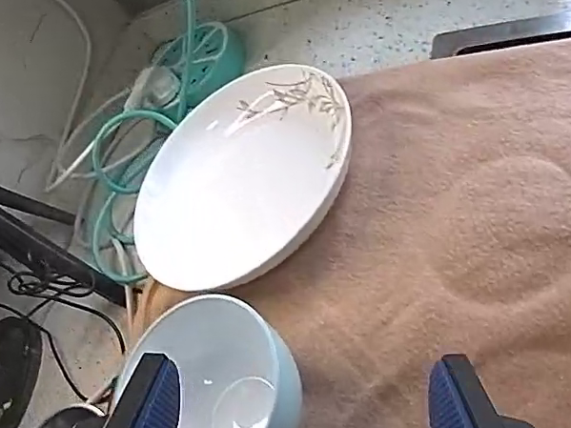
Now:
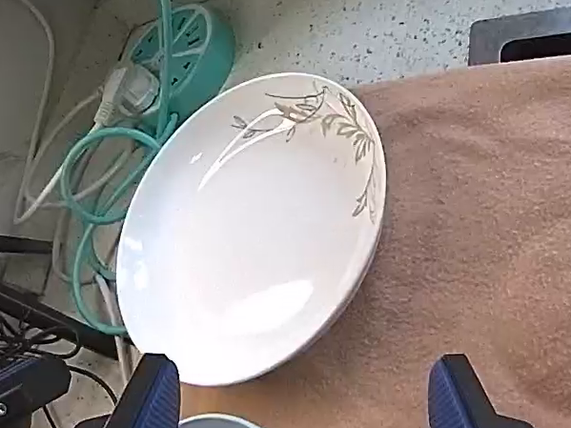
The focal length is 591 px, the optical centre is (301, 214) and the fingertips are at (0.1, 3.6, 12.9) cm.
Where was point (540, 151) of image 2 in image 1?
[471, 116]
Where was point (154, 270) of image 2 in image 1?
[166, 213]
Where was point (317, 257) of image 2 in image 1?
[295, 199]
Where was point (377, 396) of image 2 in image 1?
[336, 297]
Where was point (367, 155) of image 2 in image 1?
[340, 123]
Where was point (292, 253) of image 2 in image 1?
[275, 197]
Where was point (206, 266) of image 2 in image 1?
[208, 207]
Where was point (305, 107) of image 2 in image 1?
[296, 91]
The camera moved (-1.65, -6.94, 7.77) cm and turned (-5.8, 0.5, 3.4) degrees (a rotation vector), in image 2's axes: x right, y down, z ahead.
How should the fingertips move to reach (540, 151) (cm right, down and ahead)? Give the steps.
Match in image 1: (471, 116)
Lens distortion: significant, but it mostly cancels in the depth
With the camera's turn undone = (471, 116) rotated by (5.8, -0.5, -3.4) degrees = (461, 44)
Shift in y = 44 − 151 = -107 px
Pixels from centre = 44 − 214 = -170 px
Depth = (focal length × move down − pixels from centre × move ahead) / shift = (591 × (-6.94) − (-170) × 7.77) / (-107) = (-4101.54 − (-1320.9)) / (-107) = -2780.64 / (-107) = 26.0 cm
Right of the camera ≈ 11.2 cm
Down from the camera ≈ -3.0 cm
From the fingertips = (right, down, depth) − fingertips = (11.2, -3.0, 26.0) − (0.1, 3.6, 12.9) = (11.1, -6.6, 13.1) cm
Would closing now pinch that exact spot? no
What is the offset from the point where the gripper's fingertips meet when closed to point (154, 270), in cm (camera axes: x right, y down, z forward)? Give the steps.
Match in image 1: (166, 213)
Lens distortion: small
With the camera's turn undone = (166, 213) rotated by (5.8, -0.5, -3.4) degrees = (158, 161)
Shift in y = 161 − 270 = -109 px
Pixels from centre = 161 − 214 = -53 px
Depth = (focal length × move down − pixels from centre × move ahead) / shift = (591 × (-6.94) − (-53) × 7.77) / (-109) = (-4101.54 − (-411.81)) / (-109) = -3689.73 / (-109) = 33.9 cm
Right of the camera ≈ -8.7 cm
Down from the camera ≈ 3.3 cm
From the fingertips = (right, down, depth) − fingertips = (-8.7, 3.3, 33.9) − (0.1, 3.6, 12.9) = (-8.8, -0.3, 21.0) cm
Would closing now pinch that exact spot? no
